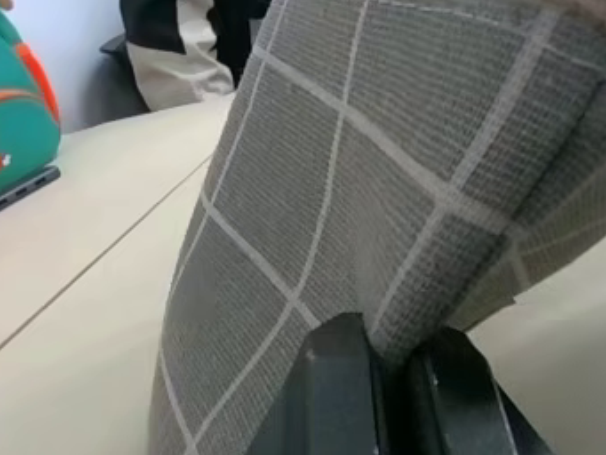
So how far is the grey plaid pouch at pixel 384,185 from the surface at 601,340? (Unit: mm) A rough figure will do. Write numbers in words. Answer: One hundred fifty-seven millimetres
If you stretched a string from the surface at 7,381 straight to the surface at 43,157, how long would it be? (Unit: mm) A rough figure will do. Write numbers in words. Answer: Four hundred seventy-nine millimetres
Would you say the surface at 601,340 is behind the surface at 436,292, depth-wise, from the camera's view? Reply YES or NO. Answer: YES
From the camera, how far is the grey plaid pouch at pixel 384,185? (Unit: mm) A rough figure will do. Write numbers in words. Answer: Ninety-seven millimetres
